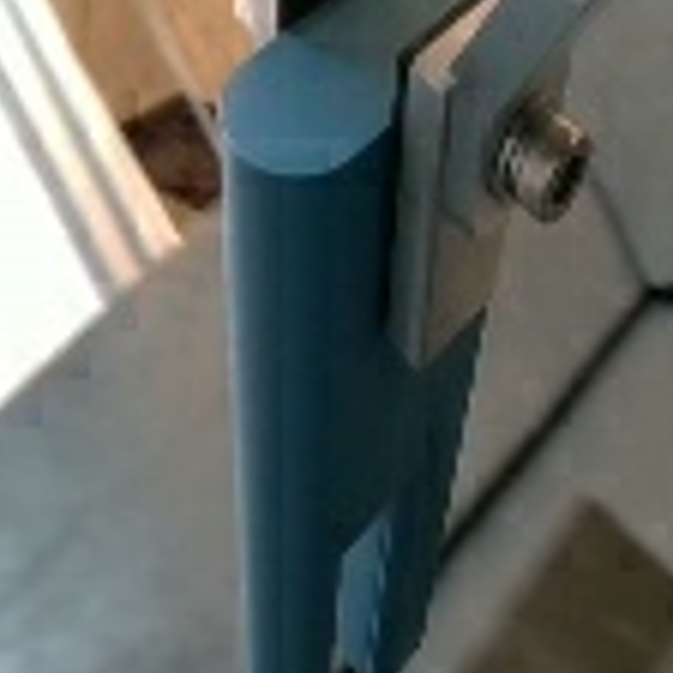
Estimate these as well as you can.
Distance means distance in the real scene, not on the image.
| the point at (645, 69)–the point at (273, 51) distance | 41.9cm. |
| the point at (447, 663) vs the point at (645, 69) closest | The point at (447, 663). |
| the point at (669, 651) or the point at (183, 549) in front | The point at (669, 651). |
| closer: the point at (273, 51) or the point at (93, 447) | The point at (273, 51). |
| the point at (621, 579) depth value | 26.3cm. |
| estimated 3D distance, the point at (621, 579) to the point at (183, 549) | 20.1cm. |
